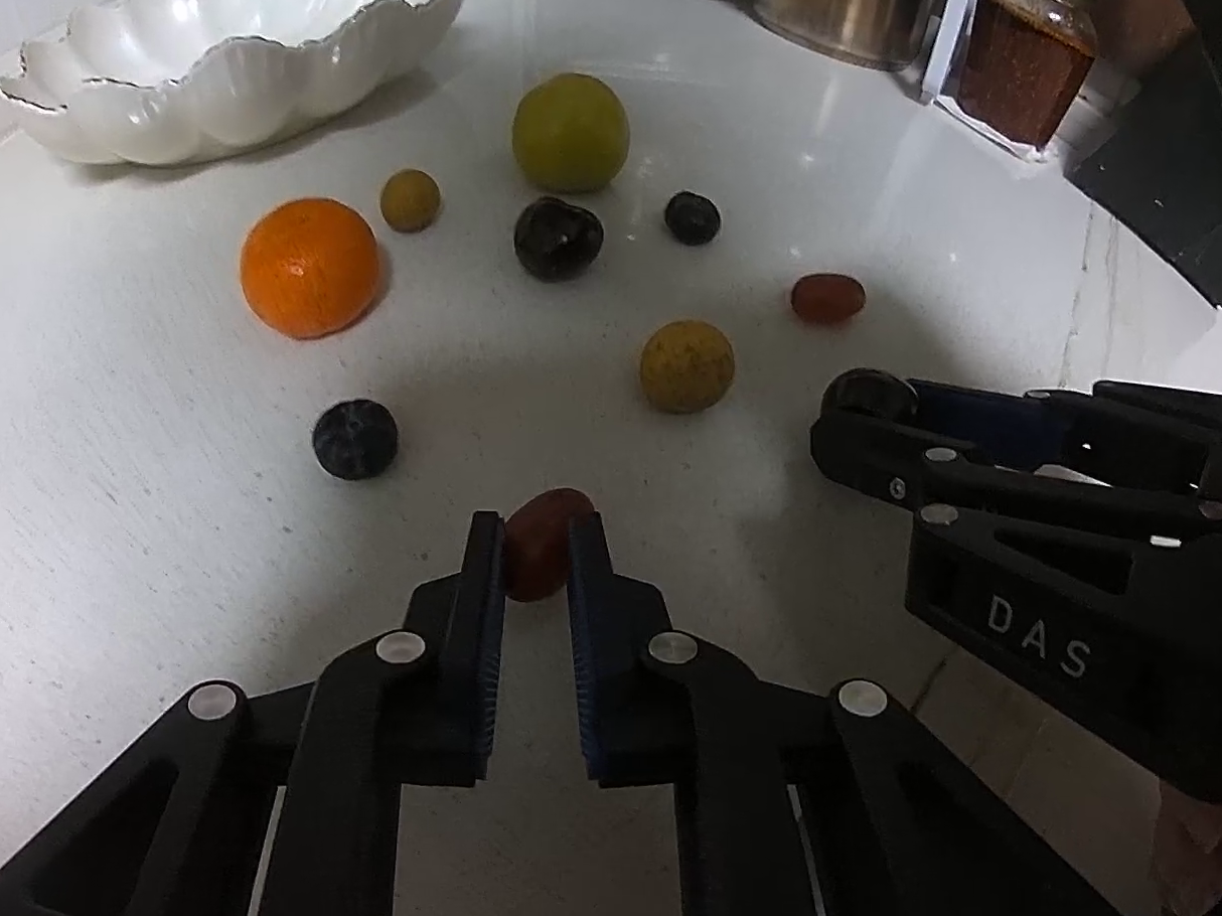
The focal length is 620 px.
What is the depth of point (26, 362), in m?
0.18
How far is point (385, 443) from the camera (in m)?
0.15
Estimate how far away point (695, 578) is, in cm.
14.1
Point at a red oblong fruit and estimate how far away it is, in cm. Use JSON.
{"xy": [540, 540], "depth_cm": 12.2}
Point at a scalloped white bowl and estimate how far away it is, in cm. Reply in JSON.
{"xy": [241, 77], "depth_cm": 20.2}
